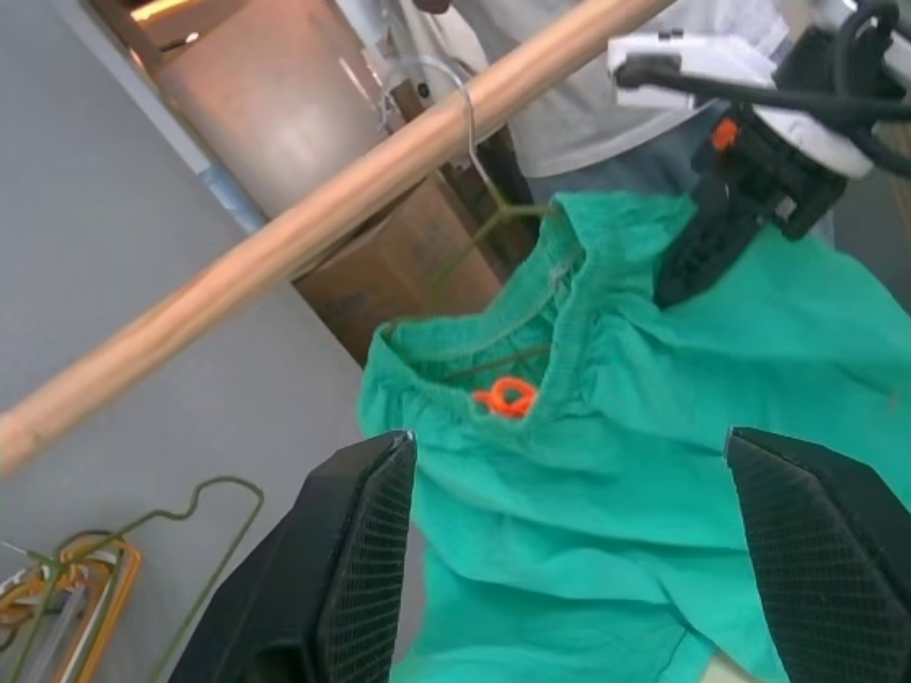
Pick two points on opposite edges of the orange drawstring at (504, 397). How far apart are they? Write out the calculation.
Physical size ≈ 3.6 cm
Endpoints: (475, 397), (535, 397)
Apparent size = 535 − 475 = 60 px
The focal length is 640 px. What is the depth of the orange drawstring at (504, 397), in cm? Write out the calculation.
Depth = focal length × physical size / apparent size = 640 × 3.6 / 60 = 38.4 cm
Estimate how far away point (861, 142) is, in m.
0.249
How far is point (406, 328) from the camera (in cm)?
39.3
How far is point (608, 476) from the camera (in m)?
0.376
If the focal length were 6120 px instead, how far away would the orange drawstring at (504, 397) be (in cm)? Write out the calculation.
Depth = focal length × physical size / apparent size = 6120 × 3.6 / 60 = 367.2 cm
